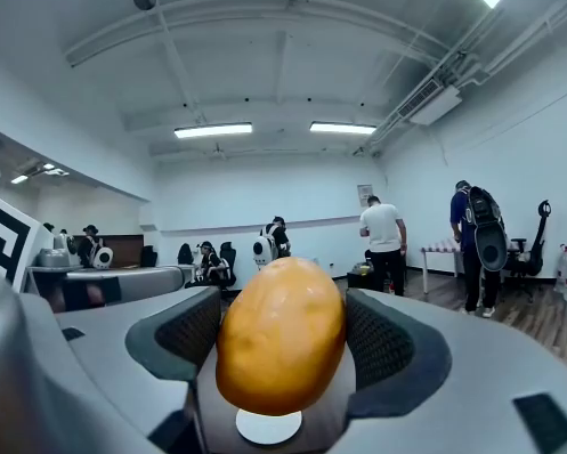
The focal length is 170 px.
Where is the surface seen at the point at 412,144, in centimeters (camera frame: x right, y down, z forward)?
(309.5, -187.7, 327.4)

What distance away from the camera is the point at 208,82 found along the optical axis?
2.100 metres

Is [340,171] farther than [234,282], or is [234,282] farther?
[340,171]

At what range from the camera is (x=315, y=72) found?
2.128 m

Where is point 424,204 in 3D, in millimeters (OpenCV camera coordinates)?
(3254, -425, 3329)

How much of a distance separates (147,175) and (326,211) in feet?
15.037

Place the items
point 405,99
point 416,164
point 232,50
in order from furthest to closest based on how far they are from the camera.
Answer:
1. point 416,164
2. point 405,99
3. point 232,50

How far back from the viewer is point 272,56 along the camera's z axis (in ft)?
5.895

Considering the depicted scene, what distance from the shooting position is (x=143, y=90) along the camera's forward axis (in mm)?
1869

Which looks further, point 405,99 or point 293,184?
point 293,184

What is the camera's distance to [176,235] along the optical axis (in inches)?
154.25

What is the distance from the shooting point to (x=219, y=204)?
13.242ft

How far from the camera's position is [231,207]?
4.064 m

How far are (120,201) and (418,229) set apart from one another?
7.802 metres

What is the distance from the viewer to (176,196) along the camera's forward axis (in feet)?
12.866

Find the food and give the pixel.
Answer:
[282,330]

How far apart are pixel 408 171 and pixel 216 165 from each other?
191.61 inches

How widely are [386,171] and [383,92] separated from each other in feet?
7.598

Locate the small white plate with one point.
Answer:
(268, 427)
